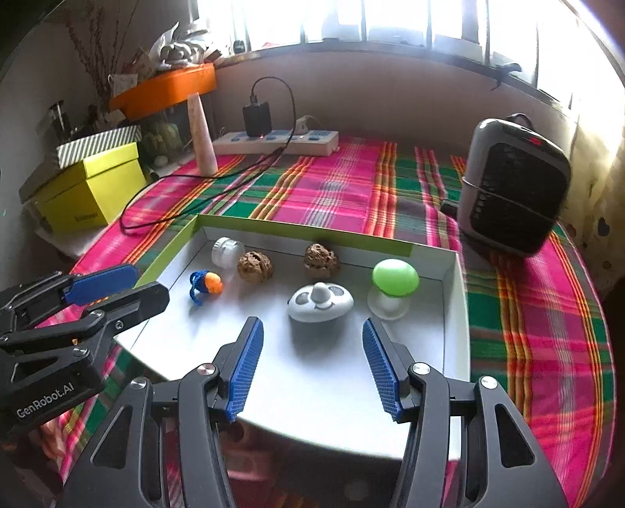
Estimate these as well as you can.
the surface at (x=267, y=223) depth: 20.1 cm.
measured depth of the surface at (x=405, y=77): 35.8 cm.
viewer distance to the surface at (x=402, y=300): 17.3 cm.
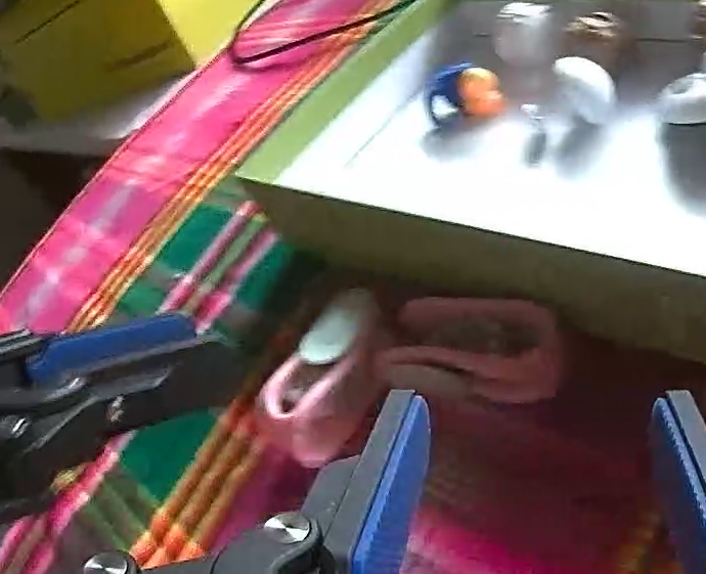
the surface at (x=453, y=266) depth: 16.9 cm.
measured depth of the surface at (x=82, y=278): 32.5 cm.
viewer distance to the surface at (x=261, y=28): 44.4 cm.
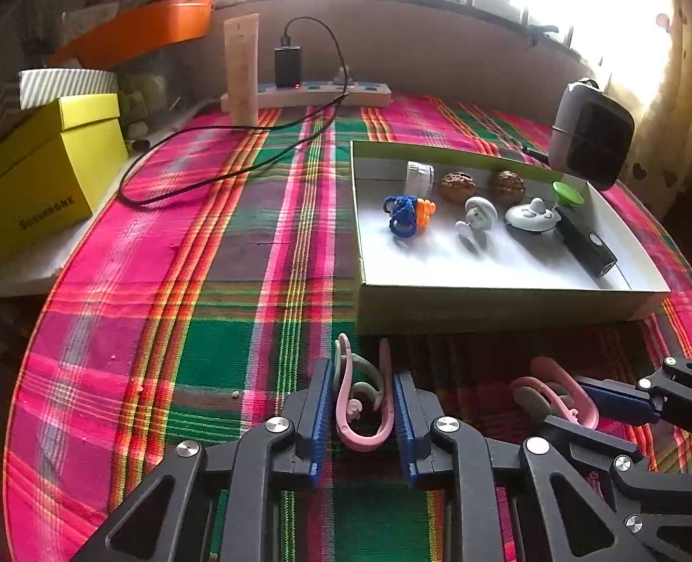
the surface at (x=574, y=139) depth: 24.3 cm.
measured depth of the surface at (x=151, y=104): 32.4 cm.
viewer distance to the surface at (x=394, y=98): 42.7 cm.
